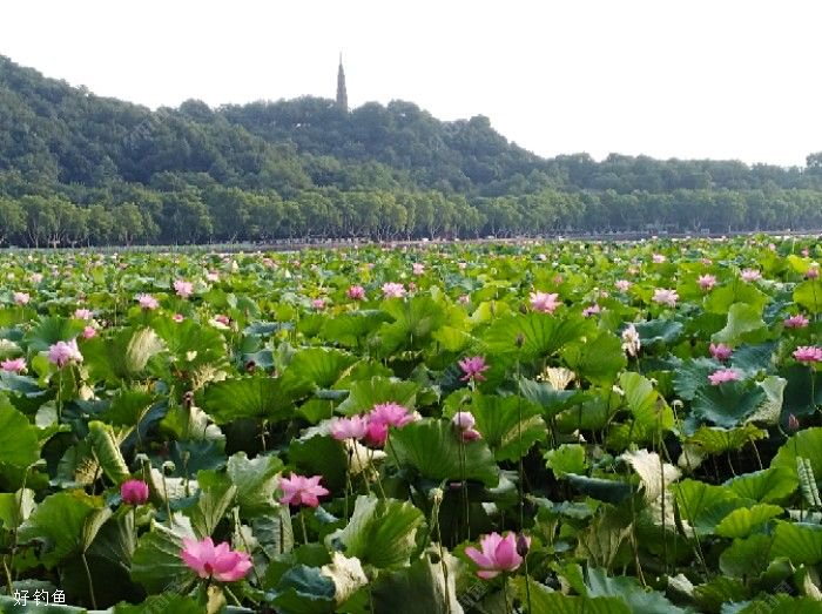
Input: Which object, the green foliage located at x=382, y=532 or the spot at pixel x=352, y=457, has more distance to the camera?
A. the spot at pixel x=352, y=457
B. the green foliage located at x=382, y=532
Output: A
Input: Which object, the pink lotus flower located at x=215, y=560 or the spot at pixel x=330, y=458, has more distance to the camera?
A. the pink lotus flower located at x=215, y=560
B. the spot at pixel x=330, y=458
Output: B
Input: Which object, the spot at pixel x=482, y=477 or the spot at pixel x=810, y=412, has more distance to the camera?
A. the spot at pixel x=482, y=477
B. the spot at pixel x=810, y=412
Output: B
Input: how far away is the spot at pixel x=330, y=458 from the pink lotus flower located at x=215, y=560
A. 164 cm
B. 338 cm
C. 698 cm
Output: A
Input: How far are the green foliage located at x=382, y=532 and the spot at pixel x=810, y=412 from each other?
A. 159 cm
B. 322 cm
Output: B
